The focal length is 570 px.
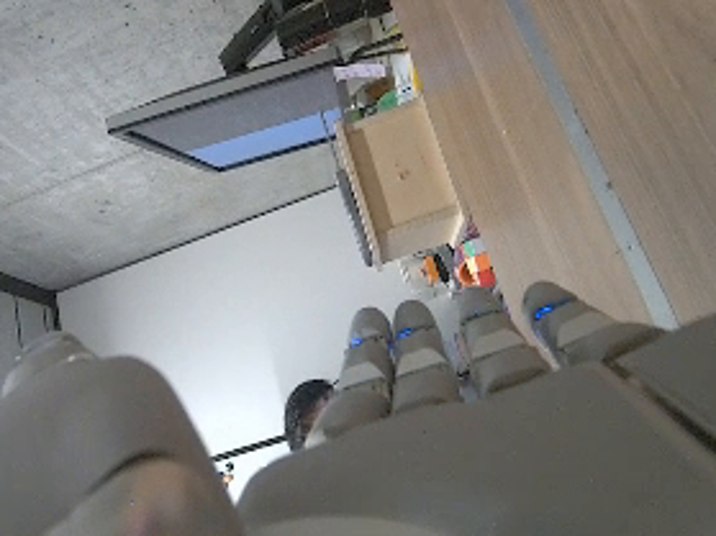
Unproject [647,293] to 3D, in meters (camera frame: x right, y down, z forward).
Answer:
(0.115, 0.010, 0.257)

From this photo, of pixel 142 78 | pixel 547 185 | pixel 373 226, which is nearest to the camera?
pixel 547 185

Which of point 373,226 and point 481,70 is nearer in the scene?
point 481,70

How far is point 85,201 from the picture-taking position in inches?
74.26

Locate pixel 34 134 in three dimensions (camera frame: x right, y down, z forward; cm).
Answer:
(-92.6, -35.1, 149.0)

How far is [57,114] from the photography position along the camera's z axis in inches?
57.06

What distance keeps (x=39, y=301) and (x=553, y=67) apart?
8.345 ft

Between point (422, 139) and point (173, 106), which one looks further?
point (173, 106)

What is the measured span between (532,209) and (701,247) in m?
0.159

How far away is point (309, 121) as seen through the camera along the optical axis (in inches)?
45.13

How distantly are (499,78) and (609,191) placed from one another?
119 millimetres

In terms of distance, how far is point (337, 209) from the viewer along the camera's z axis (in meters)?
2.535

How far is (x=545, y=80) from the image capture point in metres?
0.287

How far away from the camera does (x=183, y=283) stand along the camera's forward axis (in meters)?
2.442

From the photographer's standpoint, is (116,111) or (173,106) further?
(116,111)

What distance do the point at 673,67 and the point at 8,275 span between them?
249.7 centimetres

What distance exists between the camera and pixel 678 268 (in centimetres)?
22.7

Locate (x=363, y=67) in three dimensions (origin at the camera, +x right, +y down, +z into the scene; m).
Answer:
(0.001, -0.276, 0.865)

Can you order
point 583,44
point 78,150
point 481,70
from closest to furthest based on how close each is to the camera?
1. point 583,44
2. point 481,70
3. point 78,150

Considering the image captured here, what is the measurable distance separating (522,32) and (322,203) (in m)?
2.267

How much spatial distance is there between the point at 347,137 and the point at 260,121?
427 millimetres

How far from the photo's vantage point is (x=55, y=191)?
1774mm

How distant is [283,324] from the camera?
2390 millimetres
